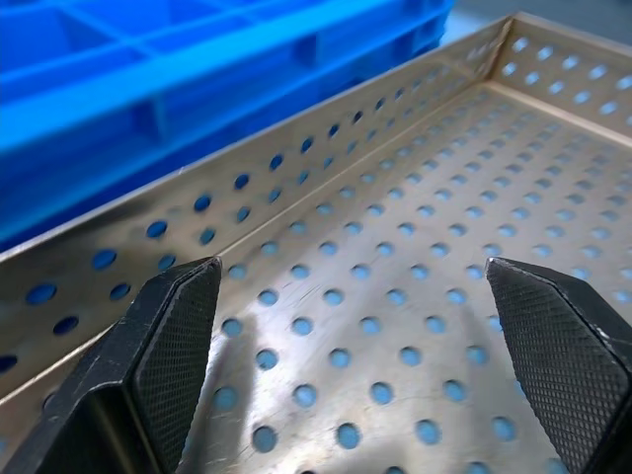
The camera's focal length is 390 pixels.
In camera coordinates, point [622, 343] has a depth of 6.1 cm.
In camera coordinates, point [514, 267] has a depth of 9.3 cm.
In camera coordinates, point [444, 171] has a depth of 18.1 cm.
